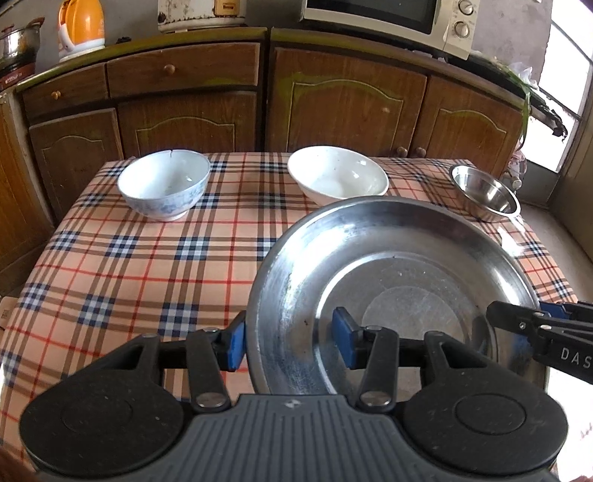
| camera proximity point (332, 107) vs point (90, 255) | point (90, 255) |
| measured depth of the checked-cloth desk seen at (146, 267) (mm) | 304 |
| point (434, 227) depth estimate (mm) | 204 |
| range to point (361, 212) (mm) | 201 |
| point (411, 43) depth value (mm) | 571 |
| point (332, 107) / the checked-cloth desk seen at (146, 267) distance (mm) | 541 |
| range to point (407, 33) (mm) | 531 |
